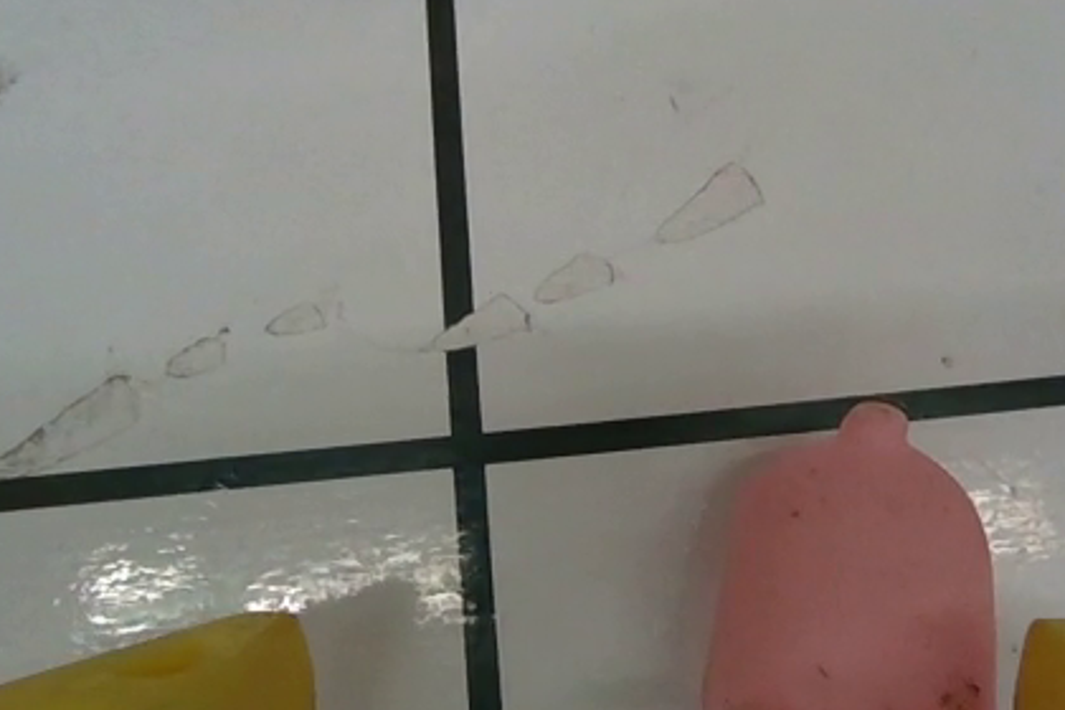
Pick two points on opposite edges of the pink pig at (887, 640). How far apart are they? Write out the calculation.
Real span ≈ 3.0 cm
Edge pixels: (709, 668), (992, 625)
Span in the image = √((992 − 709)² + (668 − 625)²) = 286 px
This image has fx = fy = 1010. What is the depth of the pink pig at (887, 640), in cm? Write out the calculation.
Distance from the camera = focal length × real span / span in the image = 1010 × 3.0 / 286 = 10.6 cm
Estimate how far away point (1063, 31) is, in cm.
14.5
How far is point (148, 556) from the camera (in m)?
0.12
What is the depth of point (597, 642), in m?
0.12
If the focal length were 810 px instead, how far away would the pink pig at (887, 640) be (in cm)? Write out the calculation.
Distance from the camera = focal length × real span / span in the image = 810 × 3.0 / 286 = 8.5 cm
